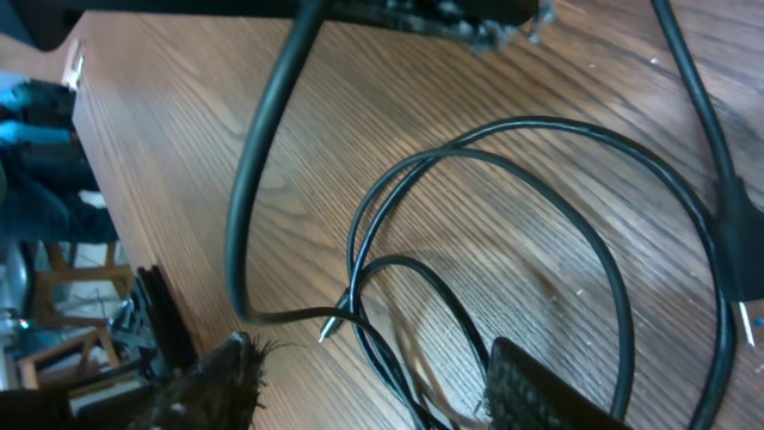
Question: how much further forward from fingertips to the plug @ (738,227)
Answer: 4 centimetres

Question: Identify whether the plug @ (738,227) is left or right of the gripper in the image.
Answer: right

